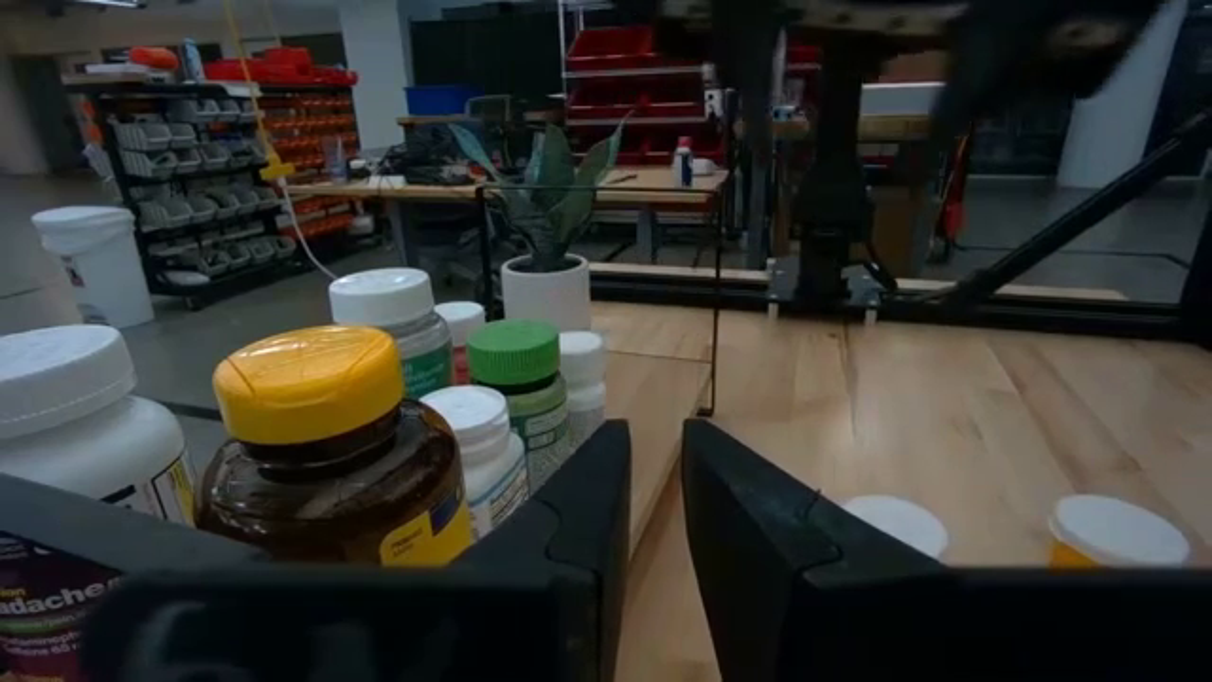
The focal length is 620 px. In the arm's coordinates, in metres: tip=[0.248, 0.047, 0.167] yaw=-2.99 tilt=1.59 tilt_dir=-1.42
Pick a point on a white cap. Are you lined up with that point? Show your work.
White cap: pixel (65, 362)
Going straight down, the gripper lands: below the image
Error right in the image: about -0.175 m
Error up in the image: about 0.072 m
Image right, in the arm's axes = (cos(yaw), sin(yaw)) = (cos(-2.99), sin(-2.99)) = (-0.989, -0.151)
Image up, in the arm's axes = (-sin(yaw), cos(yaw)) = (0.151, -0.989)
Move = error right * image right + error up * image up = -0.175 * (-0.989, -0.151) + 0.072 * (0.151, -0.989) = (0.184, -0.045) m
New position = tip + move = (0.248, 0.047) + (0.184, -0.045) = (0.432, 0.002) m
Length of the move = sqrt(0.184^2 + (-0.045)^2) = 0.189 m
Lined up (within 0.02 m)? 0.189 >= 0.02, so no
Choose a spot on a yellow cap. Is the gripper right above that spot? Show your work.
Yellow cap: pixel (309, 385)
Going straight down, the gripper lands: below the image
Error right in the image: about -0.085 m
Error up in the image: about 0.041 m
Image right, in the arm's axes = (cos(yaw), sin(yaw)) = (cos(-2.99), sin(-2.99)) = (-0.989, -0.151)
Image up, in the arm's axes = (-sin(yaw), cos(yaw)) = (0.151, -0.989)
Move = error right * image right + error up * image up = -0.085 * (-0.989, -0.151) + 0.041 * (0.151, -0.989) = (0.090, -0.028) m
New position = tip + move = (0.248, 0.047) + (0.090, -0.028) = (0.338, 0.019) m
Length of the move = sqrt(0.090^2 + (-0.028)^2) = 0.094 m
Lined up (within 0.02 m)? 0.094 >= 0.02, so no
